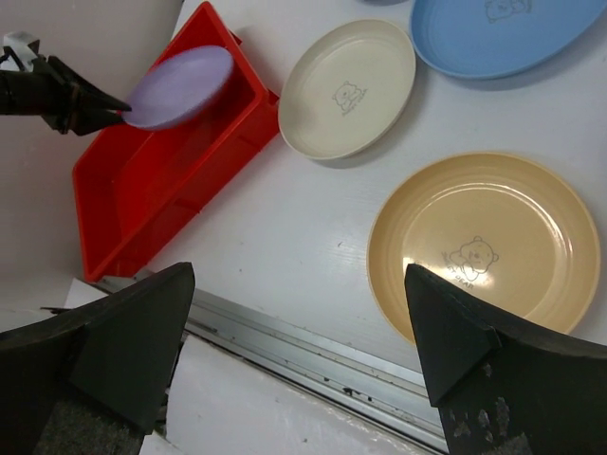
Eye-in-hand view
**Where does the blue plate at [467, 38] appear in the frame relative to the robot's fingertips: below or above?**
above

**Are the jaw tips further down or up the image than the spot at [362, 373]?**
up

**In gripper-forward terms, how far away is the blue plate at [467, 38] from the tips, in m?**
0.348 m

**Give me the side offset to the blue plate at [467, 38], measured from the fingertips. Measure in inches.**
7.0 in right

